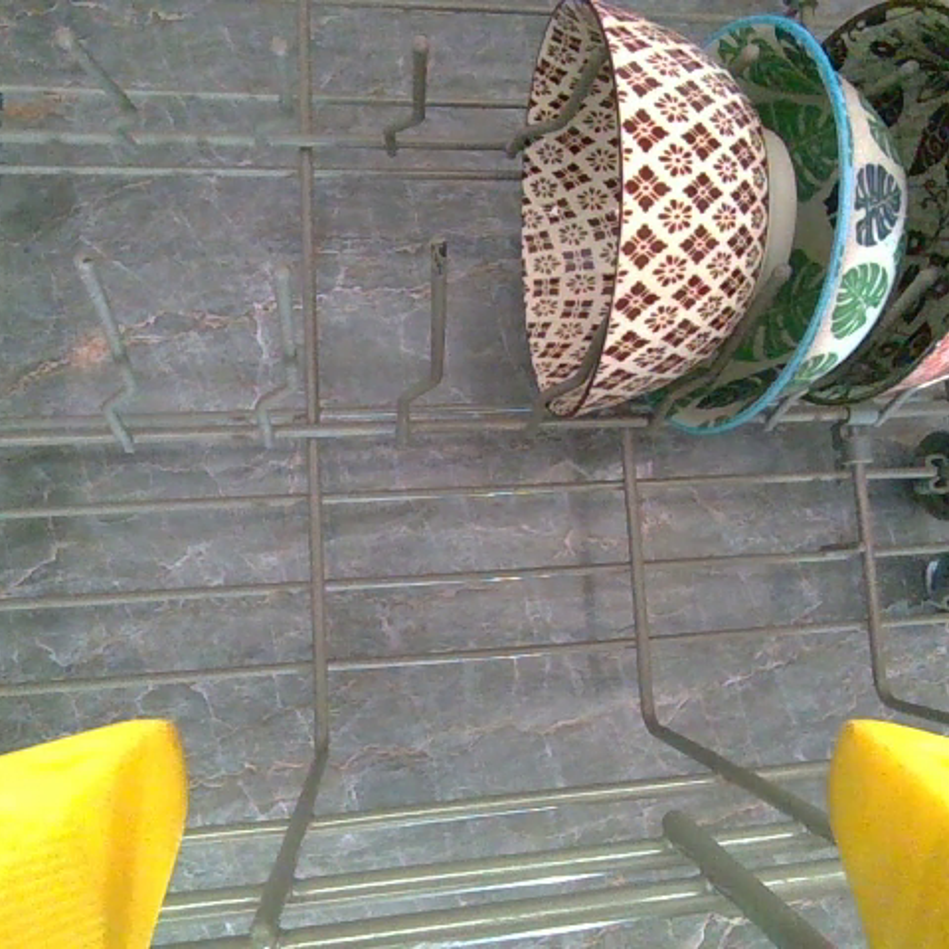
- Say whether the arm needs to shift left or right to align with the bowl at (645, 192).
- Right
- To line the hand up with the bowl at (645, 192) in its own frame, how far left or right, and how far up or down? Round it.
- Right: 3 cm, then up: 5 cm
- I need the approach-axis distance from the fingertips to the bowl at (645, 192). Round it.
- 11 cm
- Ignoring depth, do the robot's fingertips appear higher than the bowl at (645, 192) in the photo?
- No
